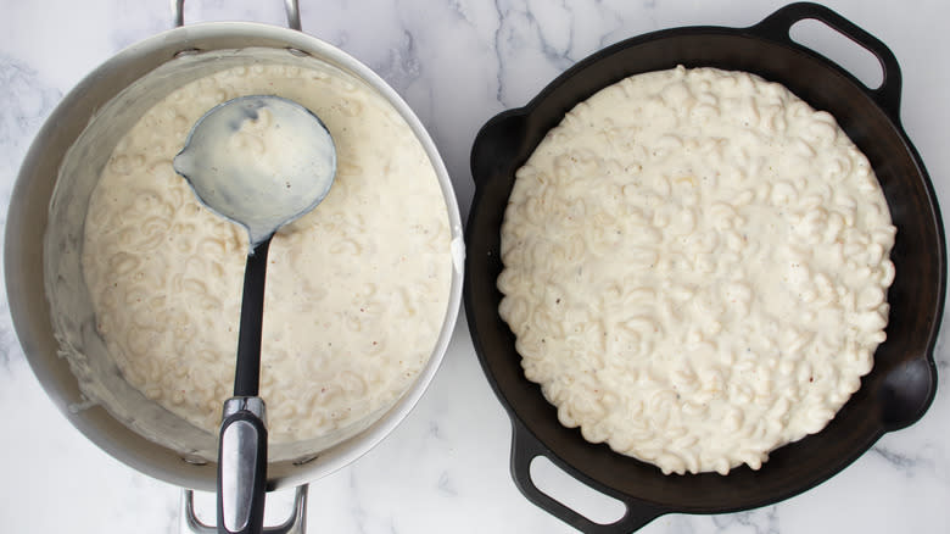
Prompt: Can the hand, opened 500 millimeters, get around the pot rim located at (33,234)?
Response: Yep.

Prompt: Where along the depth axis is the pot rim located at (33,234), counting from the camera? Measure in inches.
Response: ~23.4 inches.

